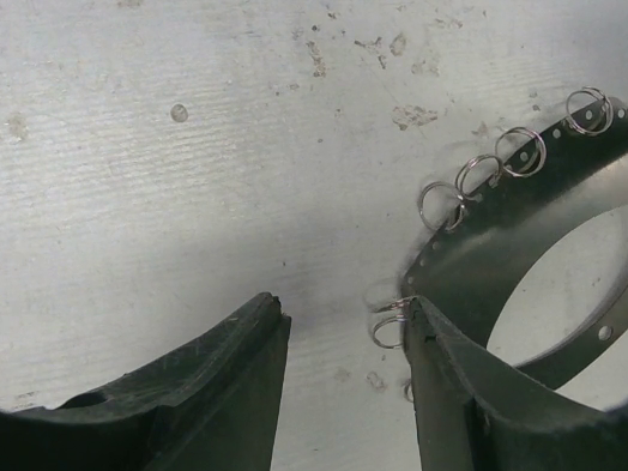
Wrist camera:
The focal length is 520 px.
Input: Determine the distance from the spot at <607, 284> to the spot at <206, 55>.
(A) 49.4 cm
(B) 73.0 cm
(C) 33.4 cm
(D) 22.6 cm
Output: D
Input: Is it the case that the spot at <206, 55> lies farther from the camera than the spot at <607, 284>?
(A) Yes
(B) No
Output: B
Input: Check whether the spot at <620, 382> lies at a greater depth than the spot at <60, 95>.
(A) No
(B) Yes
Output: B
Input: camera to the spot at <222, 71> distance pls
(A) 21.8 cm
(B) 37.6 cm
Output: A
